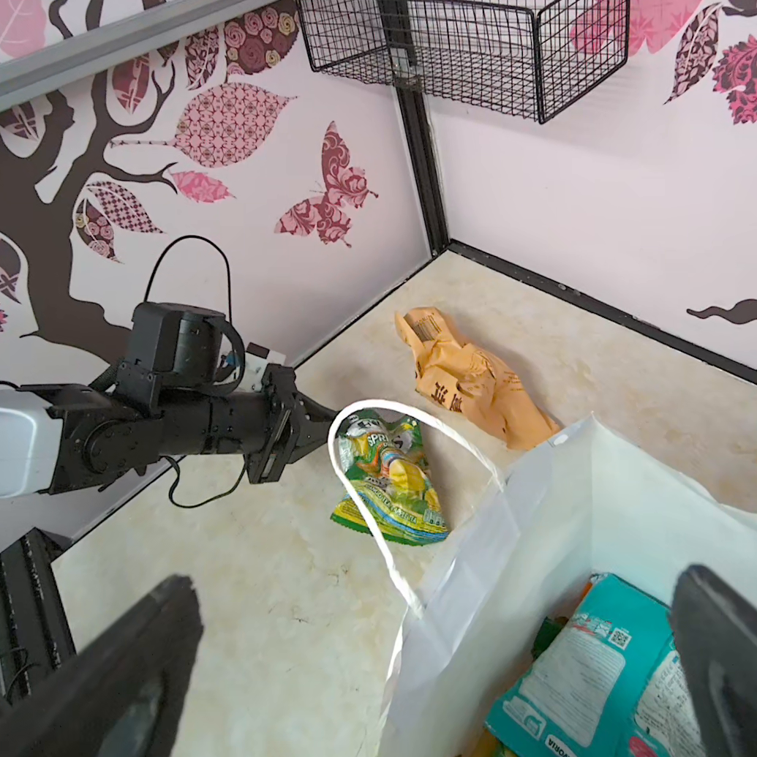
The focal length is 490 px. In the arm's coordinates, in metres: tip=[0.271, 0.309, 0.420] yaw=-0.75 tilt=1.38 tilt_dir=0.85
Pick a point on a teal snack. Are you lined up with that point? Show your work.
Teal snack: pixel (588, 665)
Going straight down, the gripper lands: below the picture
Error right in the picture: about 0.056 m
Error up in the picture: about 0.081 m
Picture right, in the arm's axes = (cos(yaw), sin(yaw)) = (cos(-0.75), sin(-0.75)) = (0.732, -0.682)
Picture up, in the arm's axes = (-sin(yaw), cos(yaw)) = (0.682, 0.732)
Move = error right * picture right + error up * picture up = 0.056 * (0.732, -0.682) + 0.081 * (0.682, 0.732) = (0.096, 0.021) m
Goal = tip + move = (0.271, 0.309) + (0.096, 0.021) = (0.367, 0.330) m
Distance to move = sqrt(0.096^2 + 0.021^2) = 0.098 m
Lined up (within 0.02 m)? 0.098 >= 0.02, so no
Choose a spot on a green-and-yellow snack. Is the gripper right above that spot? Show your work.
Green-and-yellow snack: pixel (394, 484)
Going straight down, the gripper lands: below the picture
Error right in the picture: about -0.095 m
Error up in the picture: about 0.253 m
Picture right, in the arm's axes = (cos(yaw), sin(yaw)) = (cos(-0.75), sin(-0.75)) = (0.732, -0.682)
Picture up, in the arm's axes = (-sin(yaw), cos(yaw)) = (0.682, 0.732)
Move = error right * picture right + error up * picture up = -0.095 * (0.732, -0.682) + 0.253 * (0.682, 0.732) = (0.103, 0.250) m
Goal = tip + move = (0.271, 0.309) + (0.103, 0.250) = (0.374, 0.559) m
Distance to move = sqrt(0.103^2 + 0.250^2) = 0.270 m
Lined up (within 0.02 m)? 0.270 >= 0.02, so no
